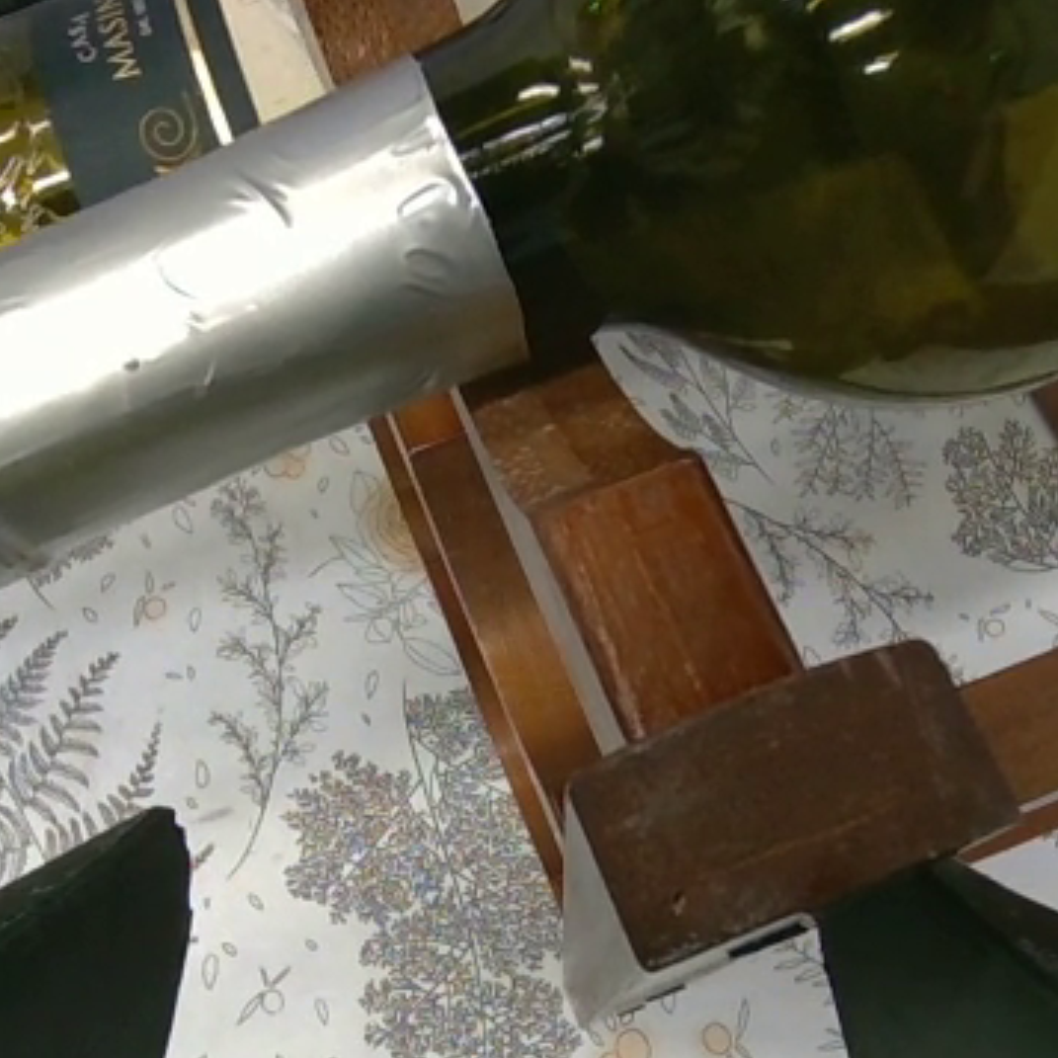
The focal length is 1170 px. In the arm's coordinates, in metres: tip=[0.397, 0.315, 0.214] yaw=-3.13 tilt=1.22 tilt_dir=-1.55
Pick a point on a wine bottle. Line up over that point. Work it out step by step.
Wine bottle: at (668, 191)
Going straight down, the gripper lands at: (520, 997)
Gap right in the image ≈ 0.019 m
Gap up in the image ≈ 0.047 m
Image right, in the arm's axes = (cos(yaw), sin(yaw)) = (cos(-3.13), sin(-3.13)) = (-1.000, -0.012)
Image up, in the arm's axes = (-sin(yaw), cos(yaw)) = (0.012, -1.000)
Move = gap right · image right + gap up · image up = 0.019 · (-1.000, -0.012) + 0.047 · (0.012, -1.000) = (-0.018, -0.047) m
Goal = tip + move = (0.397, 0.315) + (-0.018, -0.047) = (0.379, 0.268) m
Distance to move = √((-0.018)² + (-0.047)²) = 0.050 m
Lined up before the move (within 0.02 m)? 0.050 ≥ 0.02, so no
